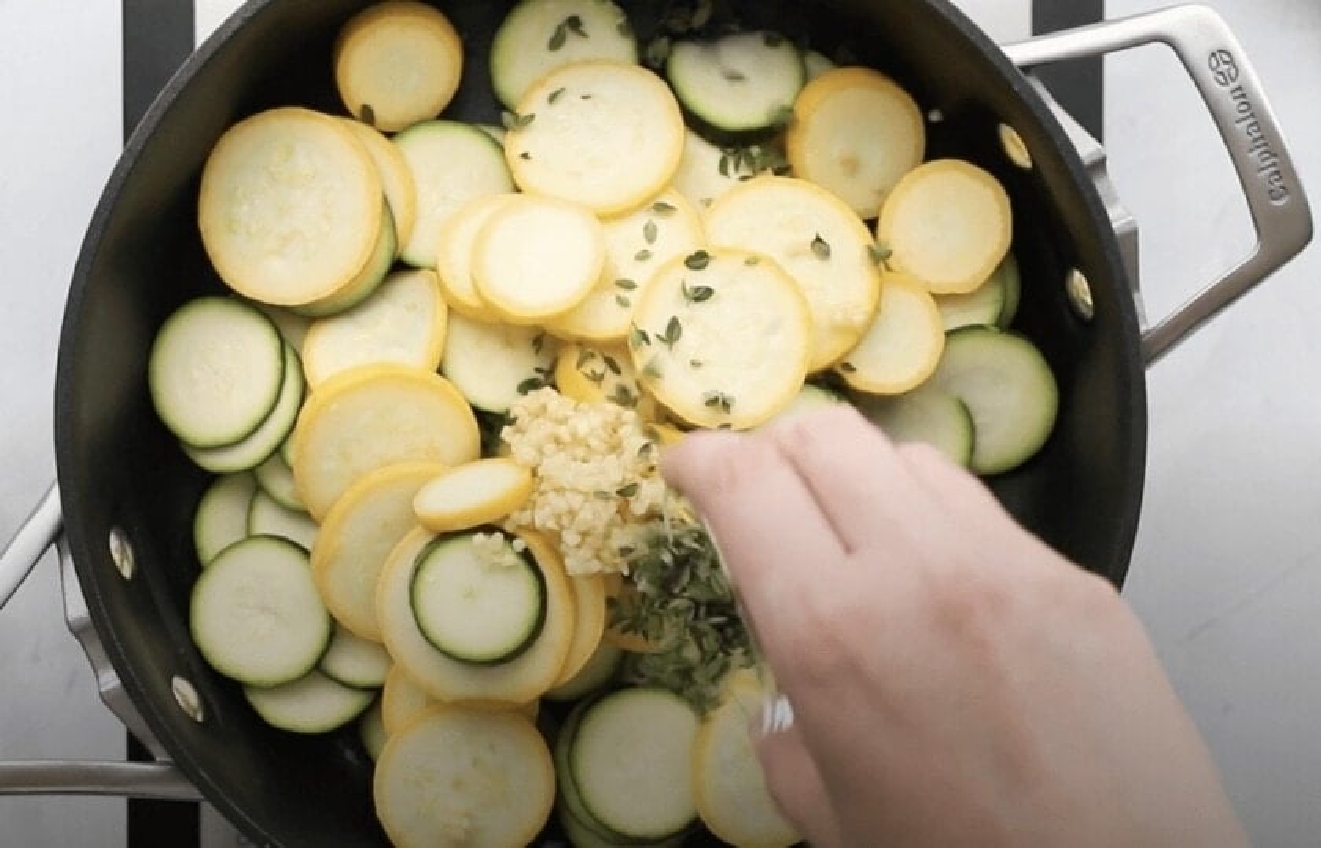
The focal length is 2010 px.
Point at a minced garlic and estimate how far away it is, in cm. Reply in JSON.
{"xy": [587, 479], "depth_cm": 51.5}
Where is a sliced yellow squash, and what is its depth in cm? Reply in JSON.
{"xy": [466, 674], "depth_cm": 54.5}
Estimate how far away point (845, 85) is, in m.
0.569
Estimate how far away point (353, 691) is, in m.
0.571
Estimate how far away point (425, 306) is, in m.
0.571
